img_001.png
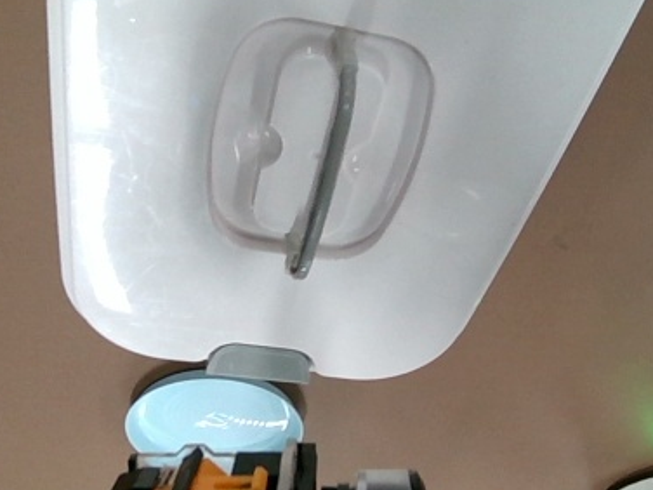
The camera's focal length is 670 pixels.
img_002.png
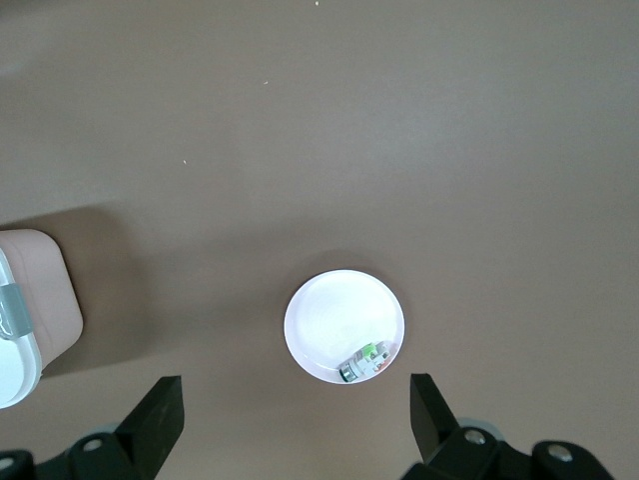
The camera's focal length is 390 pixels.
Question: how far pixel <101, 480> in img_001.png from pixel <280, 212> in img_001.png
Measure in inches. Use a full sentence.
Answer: Measured point to point, pixel <101, 480> in img_001.png and pixel <280, 212> in img_001.png are 22.7 inches apart.

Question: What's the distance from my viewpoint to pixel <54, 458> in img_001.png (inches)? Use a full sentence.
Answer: Along the camera's viewing axis, pixel <54, 458> in img_001.png is 29.0 inches out.

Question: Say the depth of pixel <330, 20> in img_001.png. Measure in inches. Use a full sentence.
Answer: Looking through the camera, pixel <330, 20> in img_001.png is about 10.9 inches away.

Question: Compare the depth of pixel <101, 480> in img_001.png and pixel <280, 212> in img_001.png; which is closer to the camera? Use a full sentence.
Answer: Depth-wise, of pixel <101, 480> in img_001.png and pixel <280, 212> in img_001.png, the nearer is pixel <280, 212> in img_001.png.

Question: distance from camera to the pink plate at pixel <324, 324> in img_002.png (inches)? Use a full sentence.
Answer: Measured from the camera, the pink plate at pixel <324, 324> in img_002.png is 23.8 inches away.

